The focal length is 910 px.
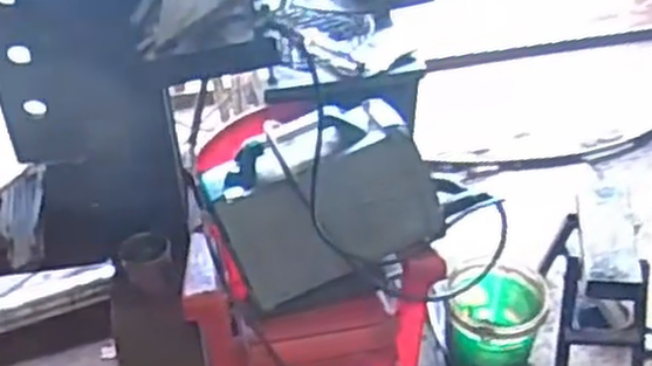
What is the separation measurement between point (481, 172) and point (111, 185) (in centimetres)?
103.1

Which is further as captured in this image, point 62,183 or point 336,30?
point 336,30

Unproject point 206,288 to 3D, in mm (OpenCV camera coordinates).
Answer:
(-206, 182, 1580)

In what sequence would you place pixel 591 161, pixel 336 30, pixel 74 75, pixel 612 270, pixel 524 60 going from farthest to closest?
pixel 524 60, pixel 591 161, pixel 336 30, pixel 612 270, pixel 74 75

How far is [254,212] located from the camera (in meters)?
1.539

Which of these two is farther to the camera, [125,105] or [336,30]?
[336,30]

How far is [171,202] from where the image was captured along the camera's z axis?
161.3 cm

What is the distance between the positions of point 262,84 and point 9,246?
0.536 metres

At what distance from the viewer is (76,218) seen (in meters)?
1.601

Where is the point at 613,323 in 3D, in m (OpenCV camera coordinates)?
(0.553, 0.270, 1.747)

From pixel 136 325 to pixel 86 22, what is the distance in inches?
21.63

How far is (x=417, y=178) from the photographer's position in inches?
62.49

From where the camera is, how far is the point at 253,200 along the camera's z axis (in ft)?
5.043

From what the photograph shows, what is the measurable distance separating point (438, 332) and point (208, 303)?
470mm

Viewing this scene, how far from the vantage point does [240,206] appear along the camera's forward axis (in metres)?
1.532

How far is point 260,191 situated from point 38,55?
411mm

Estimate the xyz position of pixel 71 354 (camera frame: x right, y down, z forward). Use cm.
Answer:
(-51.9, 35.1, 186.5)

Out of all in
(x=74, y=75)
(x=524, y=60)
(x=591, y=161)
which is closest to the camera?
(x=74, y=75)

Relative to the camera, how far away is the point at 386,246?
162.9cm

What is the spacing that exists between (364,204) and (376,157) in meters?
0.087

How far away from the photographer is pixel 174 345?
1.641 metres

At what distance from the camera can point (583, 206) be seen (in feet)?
5.787
